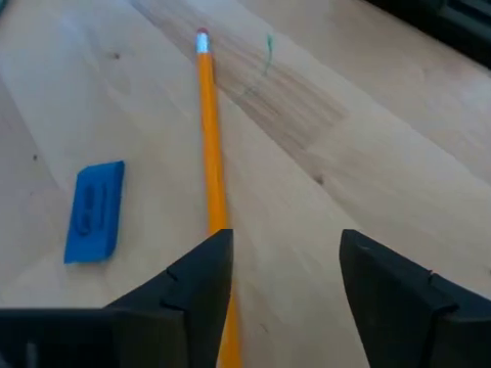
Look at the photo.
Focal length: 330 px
> Suppose the planner mirrors the frame horizontally. Which side, left or right, holds the eraser @ (95, 209)?
Right
> Going sideways from the left border of the picture to the eraser @ (95, 209), would the path cross the pencil @ (213, 174)'s horizontal position?
No
